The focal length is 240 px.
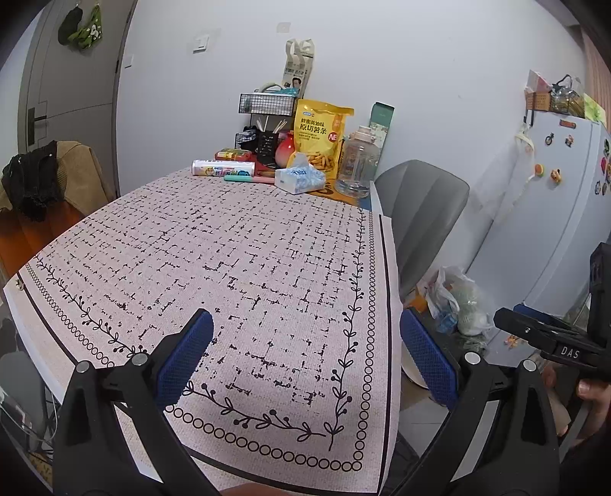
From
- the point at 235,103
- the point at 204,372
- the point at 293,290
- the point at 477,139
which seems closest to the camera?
the point at 204,372

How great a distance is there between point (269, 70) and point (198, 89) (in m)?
0.43

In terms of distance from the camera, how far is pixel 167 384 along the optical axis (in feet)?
0.20

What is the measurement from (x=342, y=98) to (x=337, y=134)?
1.087 feet

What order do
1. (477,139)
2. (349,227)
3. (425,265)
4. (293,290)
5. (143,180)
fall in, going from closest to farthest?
1. (293,290)
2. (349,227)
3. (425,265)
4. (477,139)
5. (143,180)

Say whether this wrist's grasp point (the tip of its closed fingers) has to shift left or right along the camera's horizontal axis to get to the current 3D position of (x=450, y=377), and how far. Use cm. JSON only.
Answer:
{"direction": "right", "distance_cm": 5.1}

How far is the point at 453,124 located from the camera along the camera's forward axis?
0.83 m

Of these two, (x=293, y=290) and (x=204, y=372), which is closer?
(x=204, y=372)

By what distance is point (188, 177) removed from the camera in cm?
64.4

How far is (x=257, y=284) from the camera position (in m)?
0.33

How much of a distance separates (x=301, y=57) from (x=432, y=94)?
605mm

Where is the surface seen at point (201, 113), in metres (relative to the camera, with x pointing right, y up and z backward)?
(-0.580, 0.737, -1.077)

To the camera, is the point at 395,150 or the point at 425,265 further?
the point at 395,150

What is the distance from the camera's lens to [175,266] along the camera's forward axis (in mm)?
322

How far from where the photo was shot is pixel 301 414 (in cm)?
18.4

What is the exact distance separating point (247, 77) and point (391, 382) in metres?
1.29

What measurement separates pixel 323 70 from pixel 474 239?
1.18m

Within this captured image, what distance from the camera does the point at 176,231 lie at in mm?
399

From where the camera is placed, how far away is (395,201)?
99.6cm

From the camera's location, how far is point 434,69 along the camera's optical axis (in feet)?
2.39

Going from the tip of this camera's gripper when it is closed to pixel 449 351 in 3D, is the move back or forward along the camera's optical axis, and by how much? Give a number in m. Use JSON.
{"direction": "back", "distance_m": 0.059}

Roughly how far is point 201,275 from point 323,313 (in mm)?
182

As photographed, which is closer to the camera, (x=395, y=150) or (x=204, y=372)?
(x=204, y=372)

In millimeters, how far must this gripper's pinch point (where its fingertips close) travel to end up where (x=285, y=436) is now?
145

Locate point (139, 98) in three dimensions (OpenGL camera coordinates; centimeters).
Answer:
(-113.1, 99.9, -106.5)

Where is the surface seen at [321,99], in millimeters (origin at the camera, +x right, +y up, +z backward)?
(76, 672, -939)

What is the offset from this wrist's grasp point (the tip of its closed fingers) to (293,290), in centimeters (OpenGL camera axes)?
(-1.6, -3.1, -20.3)
